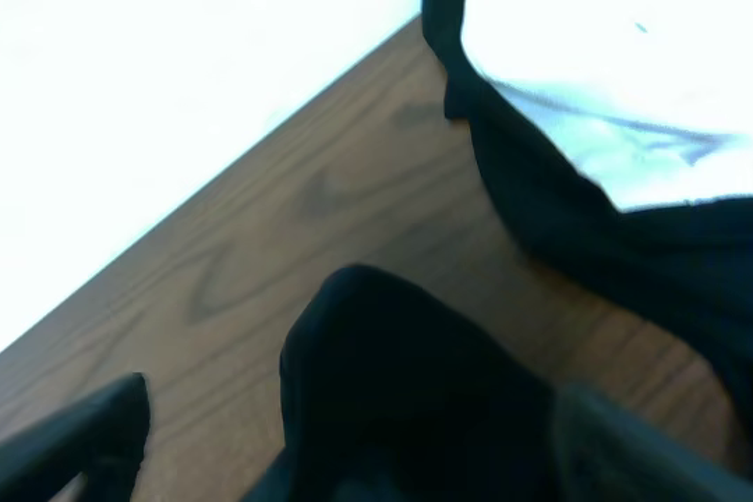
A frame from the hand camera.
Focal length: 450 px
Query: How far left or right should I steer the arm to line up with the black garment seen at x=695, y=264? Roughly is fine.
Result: 4in to the right
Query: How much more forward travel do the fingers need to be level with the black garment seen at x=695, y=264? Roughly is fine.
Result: roughly 2in
